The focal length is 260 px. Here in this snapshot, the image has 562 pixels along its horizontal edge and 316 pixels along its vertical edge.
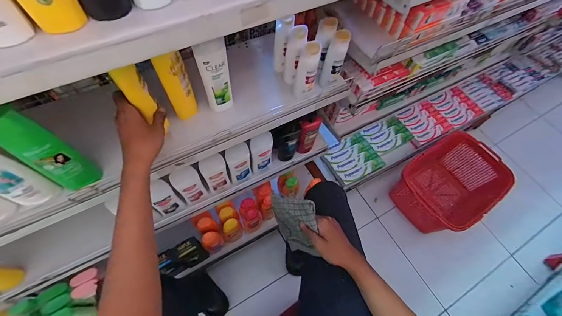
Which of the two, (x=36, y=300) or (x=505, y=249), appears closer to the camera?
(x=36, y=300)

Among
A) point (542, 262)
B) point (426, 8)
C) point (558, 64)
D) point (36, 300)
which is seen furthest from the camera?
point (558, 64)

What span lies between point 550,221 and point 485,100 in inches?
23.93

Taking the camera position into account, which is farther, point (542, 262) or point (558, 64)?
point (558, 64)

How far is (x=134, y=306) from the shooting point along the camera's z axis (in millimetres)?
321

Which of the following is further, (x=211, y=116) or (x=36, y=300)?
(x=36, y=300)

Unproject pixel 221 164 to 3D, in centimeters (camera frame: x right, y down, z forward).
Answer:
(-14.1, 1.5, 61.7)

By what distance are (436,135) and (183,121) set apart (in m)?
1.089

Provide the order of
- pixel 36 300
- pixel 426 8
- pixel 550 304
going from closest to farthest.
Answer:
pixel 426 8 < pixel 36 300 < pixel 550 304

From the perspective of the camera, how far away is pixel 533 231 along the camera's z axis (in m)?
1.152

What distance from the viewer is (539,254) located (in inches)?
40.80

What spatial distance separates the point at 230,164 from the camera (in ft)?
2.089

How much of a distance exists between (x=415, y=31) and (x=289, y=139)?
372mm

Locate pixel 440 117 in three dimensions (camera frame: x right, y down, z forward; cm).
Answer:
(73.7, -18.6, 120.7)

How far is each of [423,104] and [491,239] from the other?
0.634 meters

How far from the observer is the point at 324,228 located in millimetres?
507

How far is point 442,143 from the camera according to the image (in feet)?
3.666

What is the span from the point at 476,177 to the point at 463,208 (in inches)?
5.93

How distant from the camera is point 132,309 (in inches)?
12.54

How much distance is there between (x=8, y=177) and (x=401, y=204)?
4.186 feet

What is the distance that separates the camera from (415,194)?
3.944 ft

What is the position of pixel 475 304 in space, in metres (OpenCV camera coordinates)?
(0.745, 0.561, 1.001)

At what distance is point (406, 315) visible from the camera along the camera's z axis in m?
0.449
